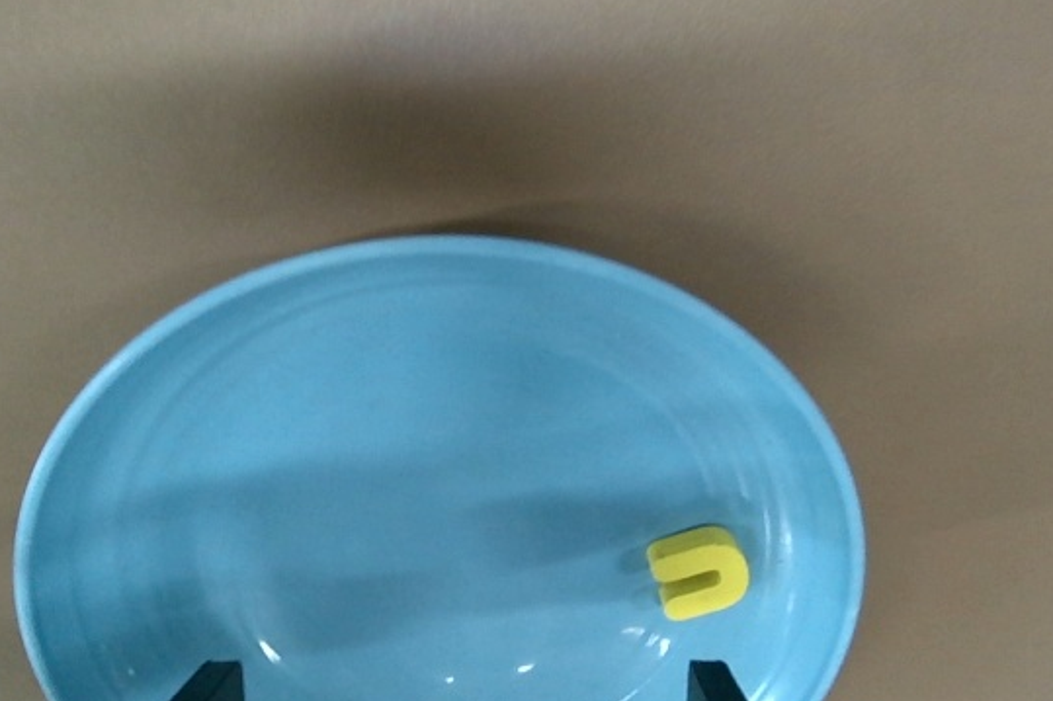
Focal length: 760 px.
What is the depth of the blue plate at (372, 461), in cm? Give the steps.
True size ≈ 18.7 cm
Edge pixels: (14, 543), (864, 543)
Apparent size = 864 - 14 = 850 px
Distance from the camera = focal length · true size / apparent size = 760 · 18.7 / 850 = 16.7 cm
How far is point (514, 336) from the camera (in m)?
0.170
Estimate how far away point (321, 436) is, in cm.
18.0
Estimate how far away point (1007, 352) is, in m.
0.188
